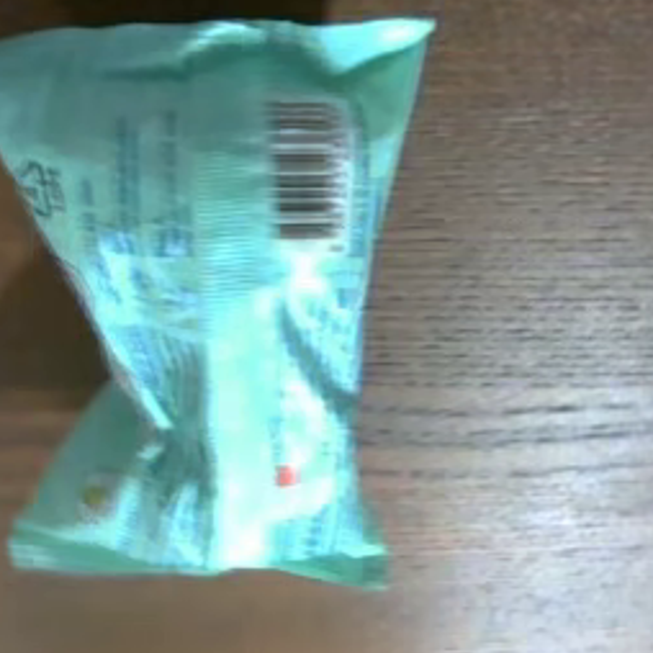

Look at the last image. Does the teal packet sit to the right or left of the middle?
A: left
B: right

A

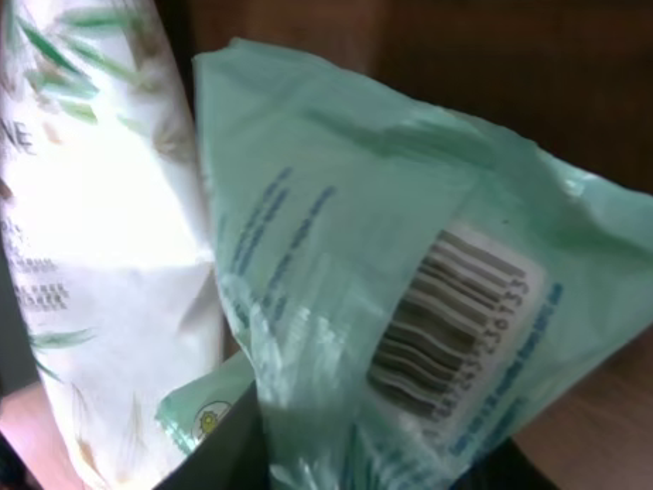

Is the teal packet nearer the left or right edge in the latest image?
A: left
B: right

B

